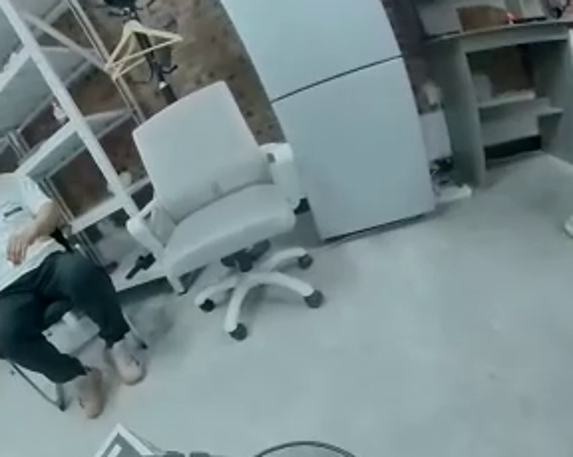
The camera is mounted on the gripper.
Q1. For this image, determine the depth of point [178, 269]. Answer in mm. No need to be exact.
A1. 921 millimeters

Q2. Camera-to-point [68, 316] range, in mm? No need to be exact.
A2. 1628 millimeters

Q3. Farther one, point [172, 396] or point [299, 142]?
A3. point [299, 142]

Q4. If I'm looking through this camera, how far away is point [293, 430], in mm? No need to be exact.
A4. 655 millimeters

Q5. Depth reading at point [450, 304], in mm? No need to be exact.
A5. 905 millimeters

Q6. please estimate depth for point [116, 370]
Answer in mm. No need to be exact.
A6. 1048 millimeters

